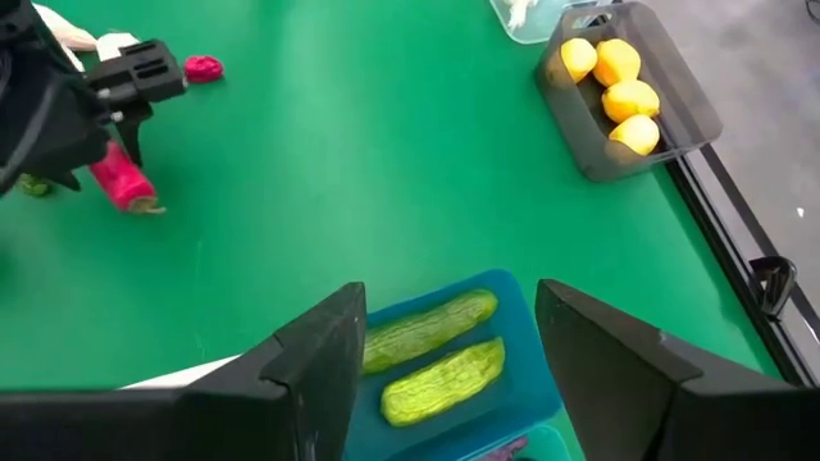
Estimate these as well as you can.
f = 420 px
How far the fingers are from the grey basket at column 607, row 160 (cm)? No need to be exact. Just the number.
43
Check whether the cucumber at column 405, row 338 sits less than 10 cm away from the jaw tips. (yes/no)
no
If the hand keeps moving straight where it points, how far until the fingertips are level with the blue basket at column 493, row 418 (cm)? No need to be exact. Just the number.
20
Before grasping the blue basket at column 493, row 418, does the gripper need to go left? (yes/no)
no
